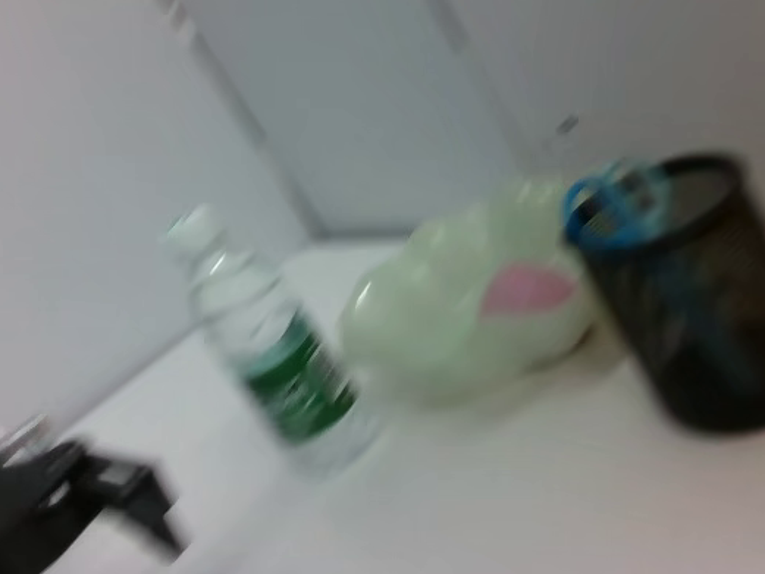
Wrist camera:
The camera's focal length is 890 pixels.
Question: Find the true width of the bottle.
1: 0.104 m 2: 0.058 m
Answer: 2

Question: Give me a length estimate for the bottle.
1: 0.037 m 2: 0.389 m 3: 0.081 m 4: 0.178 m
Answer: 4

